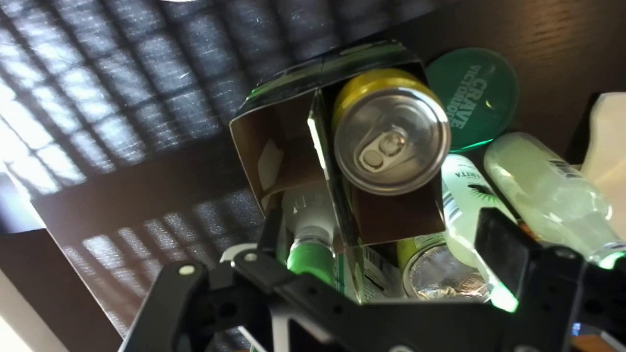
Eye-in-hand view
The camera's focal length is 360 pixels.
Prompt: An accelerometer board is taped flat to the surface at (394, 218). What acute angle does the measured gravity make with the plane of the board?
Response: 21°

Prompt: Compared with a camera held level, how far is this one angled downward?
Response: 62°

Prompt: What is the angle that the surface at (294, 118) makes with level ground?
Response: 1°

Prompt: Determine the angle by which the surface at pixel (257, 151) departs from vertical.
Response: 5°

